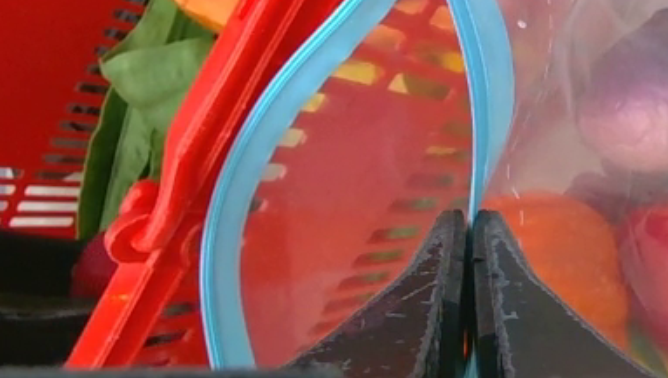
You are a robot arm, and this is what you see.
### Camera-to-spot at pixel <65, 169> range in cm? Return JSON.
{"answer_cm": 59.2}

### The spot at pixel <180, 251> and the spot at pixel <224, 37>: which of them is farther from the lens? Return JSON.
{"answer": "spot at pixel <180, 251>"}

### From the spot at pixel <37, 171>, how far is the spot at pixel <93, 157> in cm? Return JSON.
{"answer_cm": 10.8}

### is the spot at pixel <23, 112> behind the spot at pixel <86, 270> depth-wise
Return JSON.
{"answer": true}

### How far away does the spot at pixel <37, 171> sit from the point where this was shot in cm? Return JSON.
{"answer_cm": 58.1}

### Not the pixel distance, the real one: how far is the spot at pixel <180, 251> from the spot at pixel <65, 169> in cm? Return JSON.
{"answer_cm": 37.0}

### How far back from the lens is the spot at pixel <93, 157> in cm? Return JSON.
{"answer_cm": 49.2}

